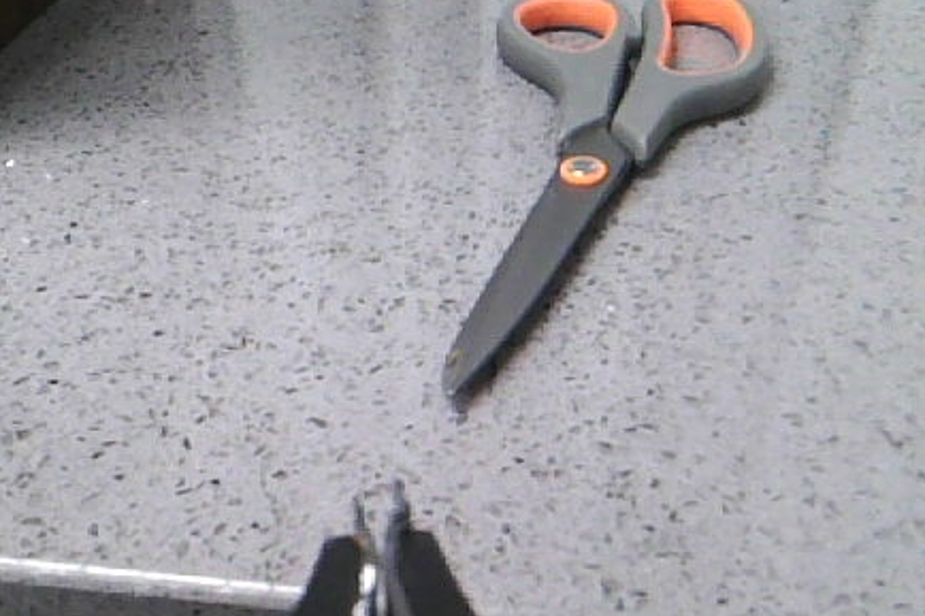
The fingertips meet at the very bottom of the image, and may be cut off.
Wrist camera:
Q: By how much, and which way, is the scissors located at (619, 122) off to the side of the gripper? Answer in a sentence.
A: With respect to the gripper tips, the lateral displacement of the scissors located at (619, 122) is 6.3 centimeters right.
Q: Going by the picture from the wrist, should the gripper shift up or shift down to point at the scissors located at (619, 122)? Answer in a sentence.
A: Per the wrist feed, pointing the jaws at the scissors located at (619, 122) needs a move up.
